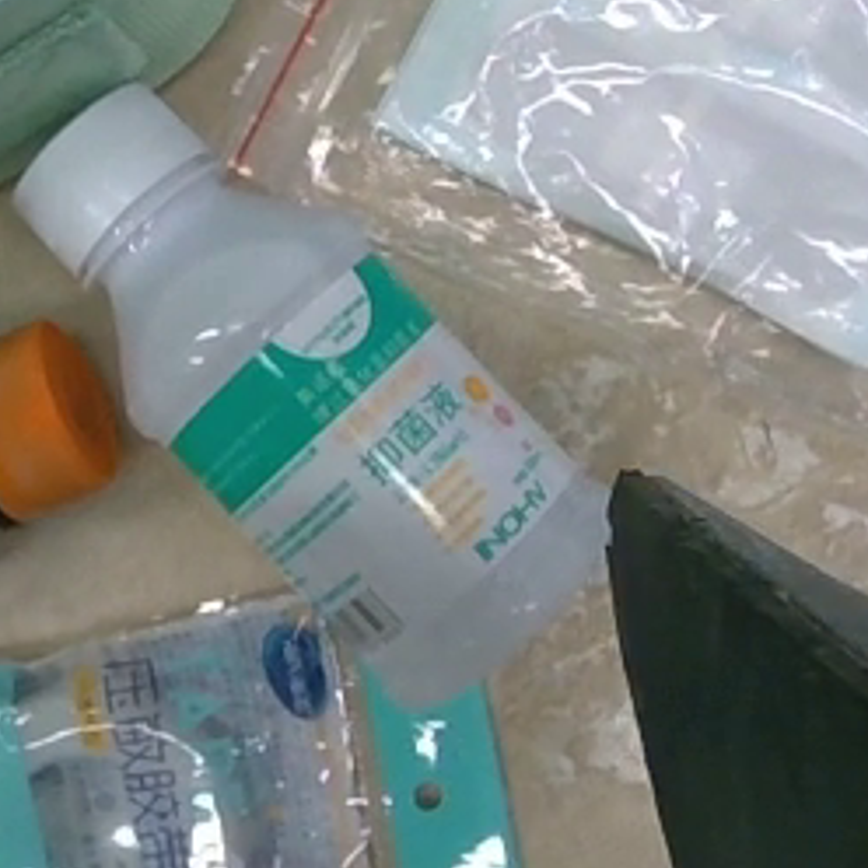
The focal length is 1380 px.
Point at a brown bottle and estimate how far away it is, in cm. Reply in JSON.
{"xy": [12, 418], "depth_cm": 20.5}
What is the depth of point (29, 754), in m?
0.23
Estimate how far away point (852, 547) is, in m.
0.23
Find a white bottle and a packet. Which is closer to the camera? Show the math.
White bottle: at (351, 435), depth ≈ 19.0 cm
Packet: at (166, 813), depth ≈ 22.9 cm
Compare the depths: 19.0 < 22.9
Closer to the camera: white bottle
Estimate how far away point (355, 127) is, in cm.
23.2
